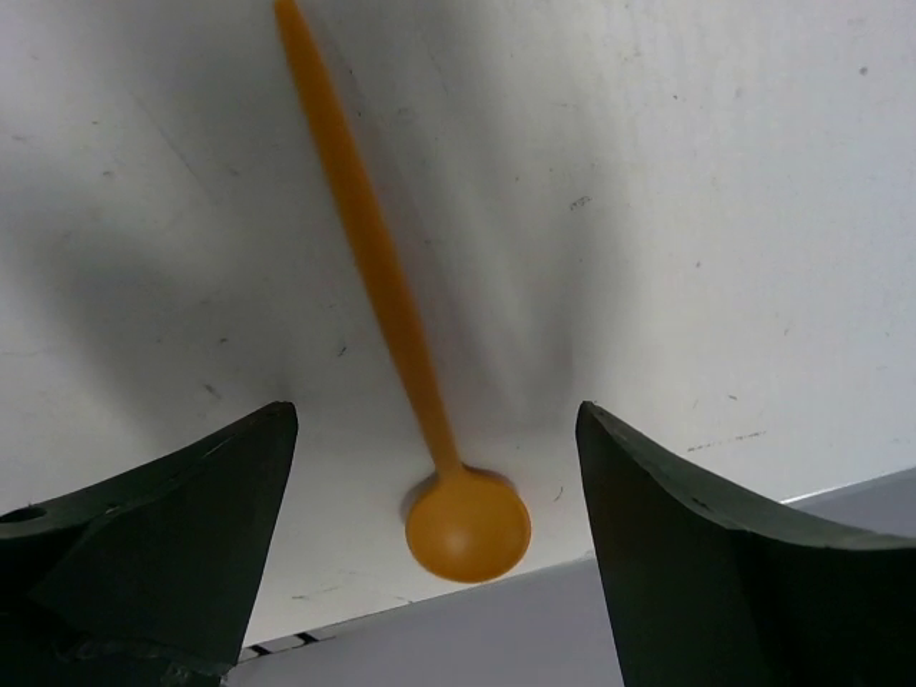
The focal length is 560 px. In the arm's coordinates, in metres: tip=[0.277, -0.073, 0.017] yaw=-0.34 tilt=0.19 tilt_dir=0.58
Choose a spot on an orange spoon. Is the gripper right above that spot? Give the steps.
Orange spoon: at (468, 525)
Spot straight below the gripper: (432, 396)
Gap right in the picture ≈ 0.011 m
Gap up in the picture ≈ -0.060 m
Picture right, in the arm's axes = (cos(yaw), sin(yaw)) = (cos(-0.34), sin(-0.34)) = (0.943, -0.333)
Picture up, in the arm's axes = (-sin(yaw), cos(yaw)) = (0.333, 0.943)
Move = gap right × picture right + gap up × picture up = 0.011 × (0.943, -0.333) + (-0.060) × (0.333, 0.943) = (-0.010, -0.060) m
New position = tip + move = (0.277, -0.073) + (-0.010, -0.060) = (0.267, -0.133) m
Length of the move = √((-0.010)² + (-0.060)²) = 0.061 m
Lined up (within 0.02 m)? 0.061 ≥ 0.02, so no
